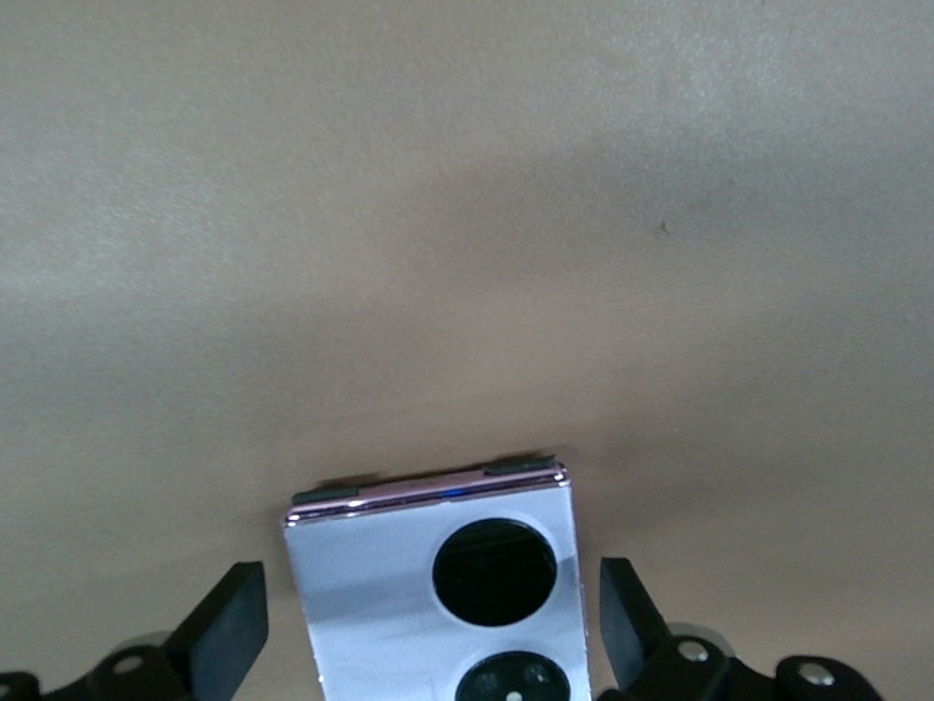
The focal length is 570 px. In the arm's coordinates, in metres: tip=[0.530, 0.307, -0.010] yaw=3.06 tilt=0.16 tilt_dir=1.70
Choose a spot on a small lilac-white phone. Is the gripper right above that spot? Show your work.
Small lilac-white phone: at (394, 584)
Where the gripper would land: (436, 570)
Gap right in the image ≈ -0.010 m
Gap up in the image ≈ 0.006 m (measured parallel to the ground, though from here the point appears below the landing spot)
Image right, in the arm's axes = (cos(yaw), sin(yaw)) = (cos(3.06), sin(3.06)) = (-0.997, 0.082)
Image up, in the arm's axes = (-sin(yaw), cos(yaw)) = (-0.082, -0.997)
Move = gap right * image right + gap up * image up = -0.010 * (-0.997, 0.082) + 0.006 * (-0.082, -0.997) = (0.009, -0.007) m
Target = tip + move = (0.530, 0.307) + (0.009, -0.007) = (0.539, 0.300) m
Length of the move = sqrt(0.009^2 + (-0.007)^2) = 0.011 m
Lined up (within 0.02 m)? 0.011 < 0.02, so yes
